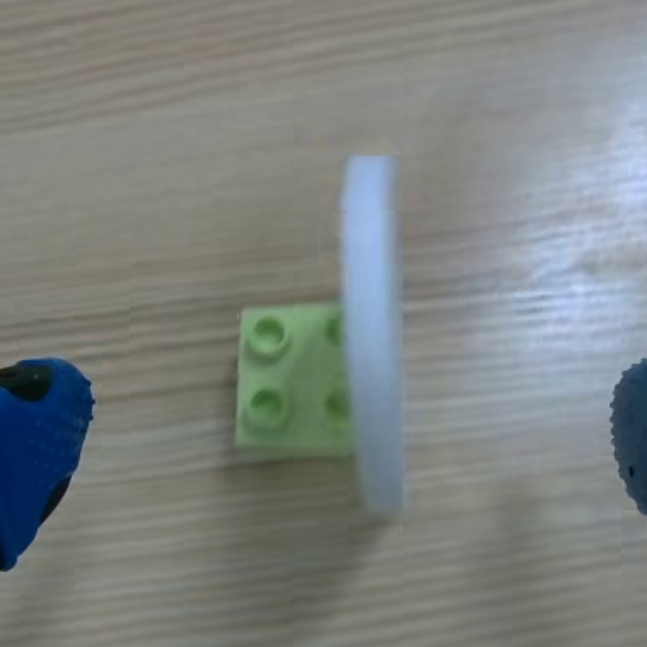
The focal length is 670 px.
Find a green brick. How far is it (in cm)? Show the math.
Location: (291, 381)
Edges: (290, 306), (294, 456)
Size in pixels = √((294 - 290)² + (456 - 306)²) = 150 px
Physical size ≈ 3.7 cm
Depth = focal length × physical size / size in pixels = 670 × 3.7 / 150 = 16.5 cm
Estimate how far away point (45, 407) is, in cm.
9.6
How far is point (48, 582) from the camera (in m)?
0.171
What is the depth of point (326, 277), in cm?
18.5
